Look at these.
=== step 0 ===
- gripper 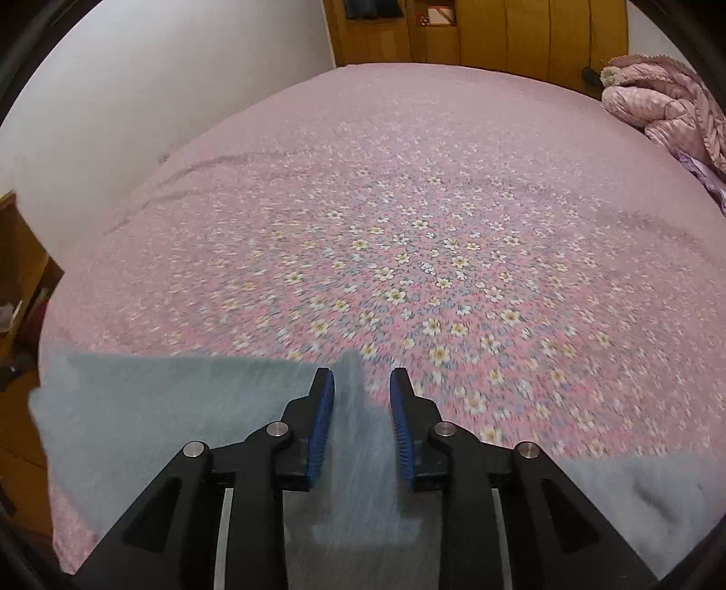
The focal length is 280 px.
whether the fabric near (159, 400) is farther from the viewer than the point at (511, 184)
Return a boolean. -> false
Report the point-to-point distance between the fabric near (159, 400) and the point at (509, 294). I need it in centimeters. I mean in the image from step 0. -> Straight line: 22.0 centimeters.
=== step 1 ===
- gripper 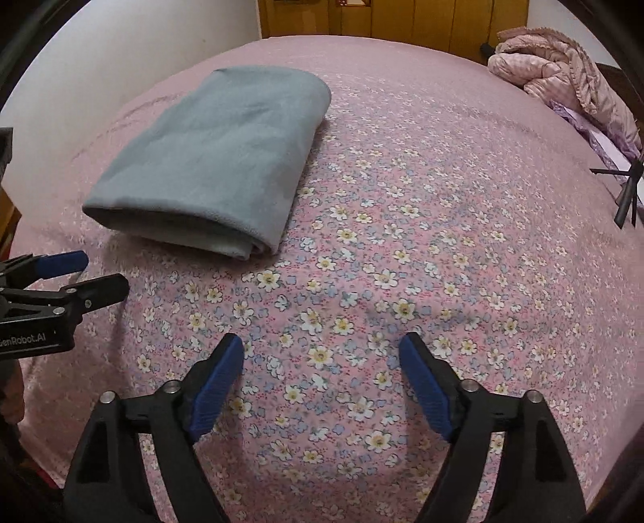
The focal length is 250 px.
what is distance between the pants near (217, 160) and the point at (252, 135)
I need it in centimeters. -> 3.3 centimeters or so.
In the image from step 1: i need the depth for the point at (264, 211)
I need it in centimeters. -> Approximately 13.3 centimeters.
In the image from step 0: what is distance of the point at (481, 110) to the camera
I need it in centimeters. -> Estimated at 36.7 centimeters.
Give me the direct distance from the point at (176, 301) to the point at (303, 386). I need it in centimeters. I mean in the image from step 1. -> That's roughly 9.3 centimeters.
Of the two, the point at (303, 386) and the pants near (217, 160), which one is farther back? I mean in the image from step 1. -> The pants near (217, 160) is the farther one.
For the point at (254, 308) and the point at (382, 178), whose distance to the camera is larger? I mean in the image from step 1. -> the point at (382, 178)
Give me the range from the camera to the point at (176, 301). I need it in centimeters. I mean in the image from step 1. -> 13.5 centimeters from the camera.
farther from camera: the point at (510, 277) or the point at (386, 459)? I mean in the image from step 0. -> The point at (510, 277) is the farther one.
